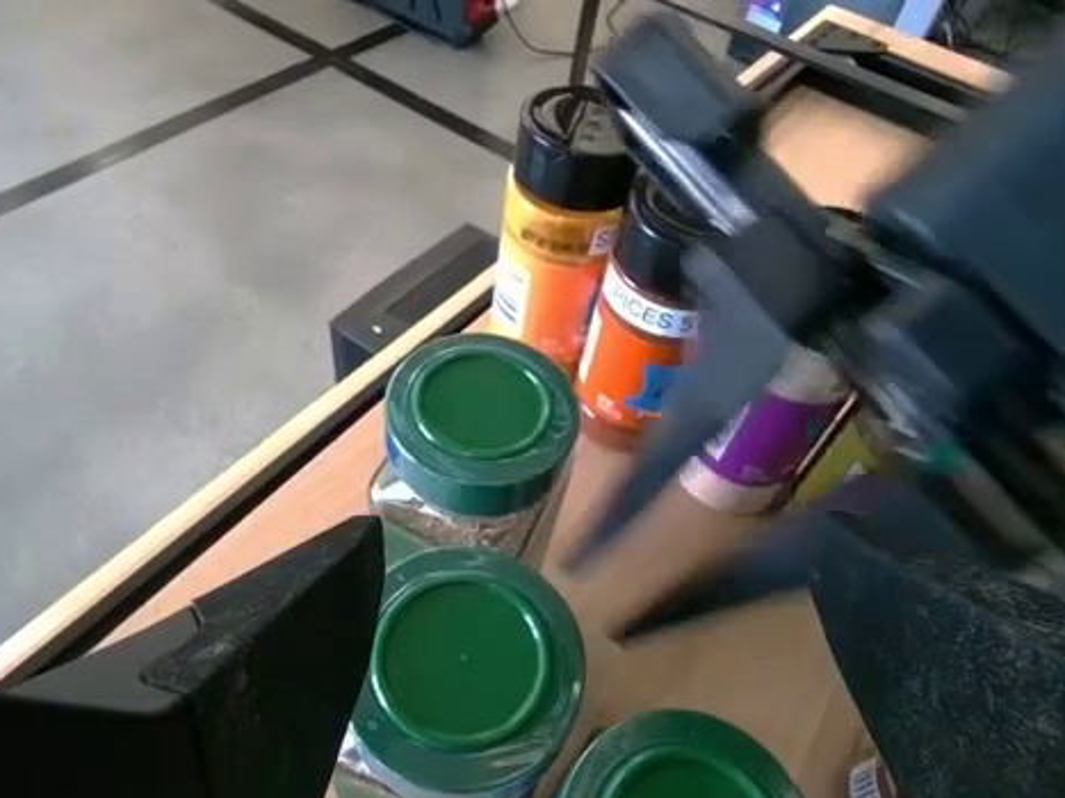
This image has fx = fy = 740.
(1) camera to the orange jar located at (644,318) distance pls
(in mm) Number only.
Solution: 242
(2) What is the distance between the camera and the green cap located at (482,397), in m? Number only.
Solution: 0.167
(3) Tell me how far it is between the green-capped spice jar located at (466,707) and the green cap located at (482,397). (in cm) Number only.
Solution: 6.8
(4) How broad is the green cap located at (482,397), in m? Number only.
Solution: 0.042
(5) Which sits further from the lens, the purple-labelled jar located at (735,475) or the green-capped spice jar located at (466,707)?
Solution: purple-labelled jar
